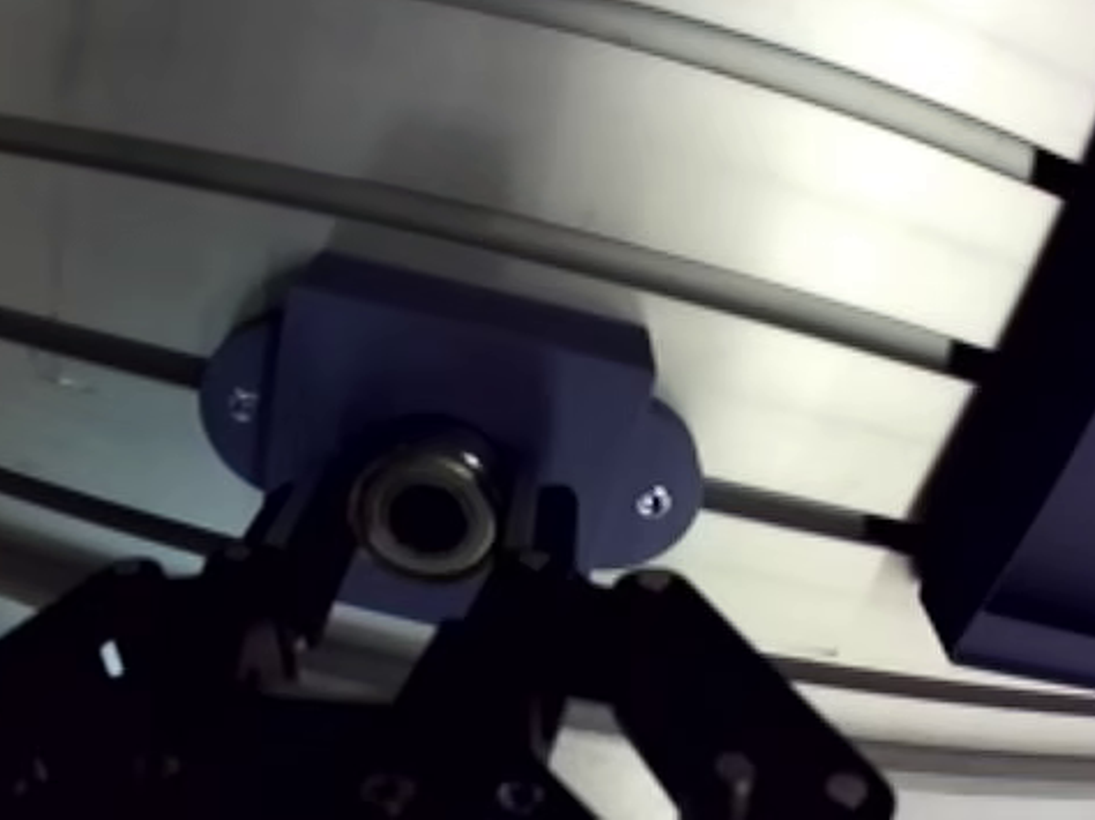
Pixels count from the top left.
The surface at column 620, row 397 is 0.025 metres above the work surface.
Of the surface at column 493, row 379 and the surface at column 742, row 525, the surface at column 493, row 379 is higher.
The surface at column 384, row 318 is 0.024 metres above the work surface.
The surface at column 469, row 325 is 0.023 metres above the work surface.
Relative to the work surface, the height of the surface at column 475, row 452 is 0.031 metres.
